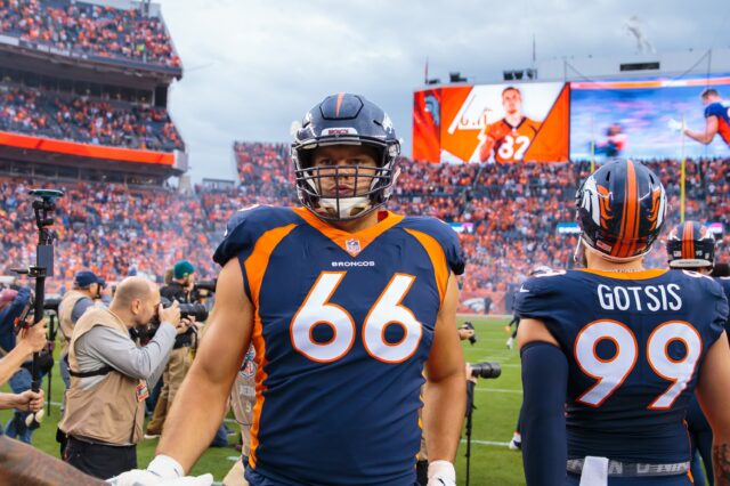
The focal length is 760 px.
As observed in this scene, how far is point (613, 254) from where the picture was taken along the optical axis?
2.48m

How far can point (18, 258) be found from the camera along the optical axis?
2781 cm

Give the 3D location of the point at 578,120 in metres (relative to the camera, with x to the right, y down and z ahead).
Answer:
(10.31, -5.91, 36.53)

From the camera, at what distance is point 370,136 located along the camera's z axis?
7.41 feet

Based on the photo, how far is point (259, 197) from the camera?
136 feet

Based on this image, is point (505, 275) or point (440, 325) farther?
point (505, 275)

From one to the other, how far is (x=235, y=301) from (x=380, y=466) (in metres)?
0.61

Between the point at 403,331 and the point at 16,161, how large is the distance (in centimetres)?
3678

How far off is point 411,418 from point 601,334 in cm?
64

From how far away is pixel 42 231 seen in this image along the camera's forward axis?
14.5 ft

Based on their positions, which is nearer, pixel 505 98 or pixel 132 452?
pixel 132 452

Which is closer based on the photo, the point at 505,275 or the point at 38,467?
the point at 38,467

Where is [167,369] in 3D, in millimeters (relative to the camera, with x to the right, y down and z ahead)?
(-2113, 1346, 8094)

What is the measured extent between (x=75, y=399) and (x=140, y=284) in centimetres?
76

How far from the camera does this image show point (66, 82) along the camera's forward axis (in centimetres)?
3781

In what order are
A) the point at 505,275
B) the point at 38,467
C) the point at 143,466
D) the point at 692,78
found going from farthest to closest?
the point at 692,78 > the point at 505,275 > the point at 143,466 > the point at 38,467

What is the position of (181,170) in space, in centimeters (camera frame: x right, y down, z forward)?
(-952, -377, 3944)

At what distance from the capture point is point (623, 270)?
2459mm

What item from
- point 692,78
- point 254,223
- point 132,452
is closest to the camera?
point 254,223

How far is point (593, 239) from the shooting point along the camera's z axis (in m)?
2.52

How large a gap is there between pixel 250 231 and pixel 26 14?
38.6 metres

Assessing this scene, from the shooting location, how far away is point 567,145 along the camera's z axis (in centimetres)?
3656

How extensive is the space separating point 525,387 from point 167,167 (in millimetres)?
37702
